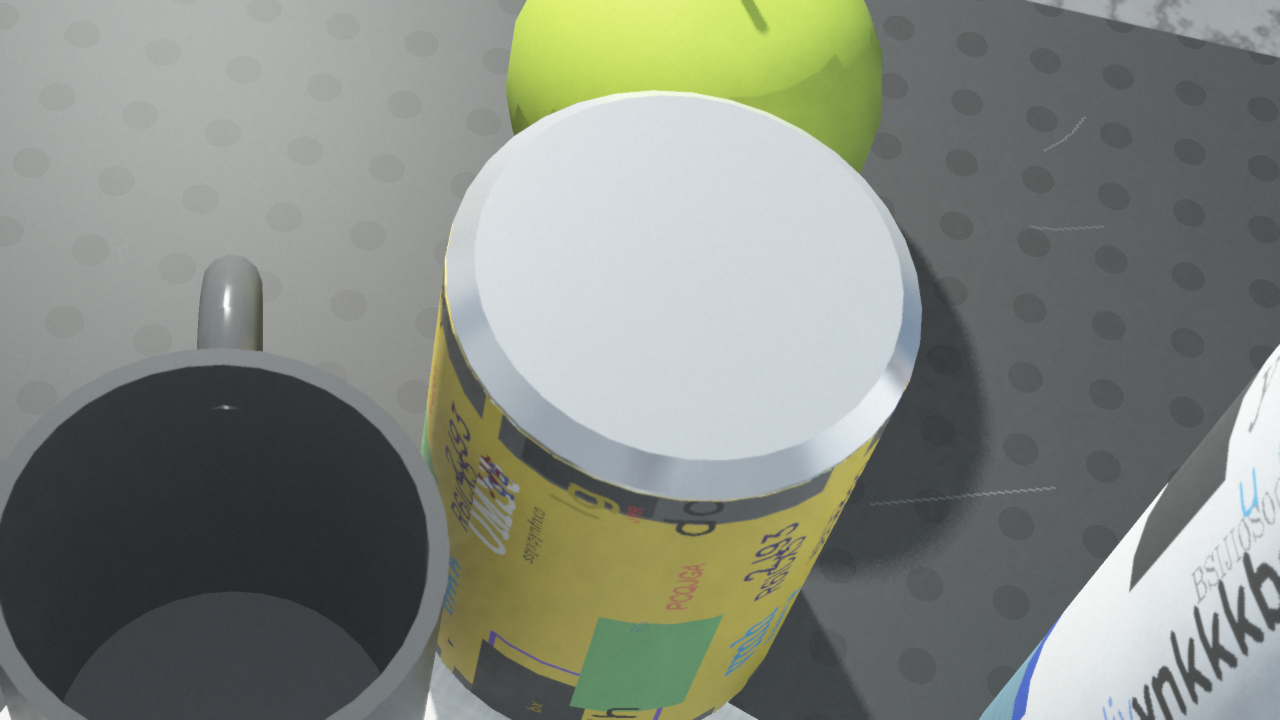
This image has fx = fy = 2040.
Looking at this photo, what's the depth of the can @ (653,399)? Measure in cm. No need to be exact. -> about 30 cm
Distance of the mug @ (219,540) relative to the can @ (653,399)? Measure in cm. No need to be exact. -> about 11 cm
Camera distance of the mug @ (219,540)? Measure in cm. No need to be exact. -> about 37 cm
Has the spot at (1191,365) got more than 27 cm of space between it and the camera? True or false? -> true
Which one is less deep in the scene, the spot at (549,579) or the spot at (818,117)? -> the spot at (549,579)
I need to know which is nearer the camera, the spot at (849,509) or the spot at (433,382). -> the spot at (433,382)
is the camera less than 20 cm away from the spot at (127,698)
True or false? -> false
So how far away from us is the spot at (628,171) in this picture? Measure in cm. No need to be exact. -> about 32 cm
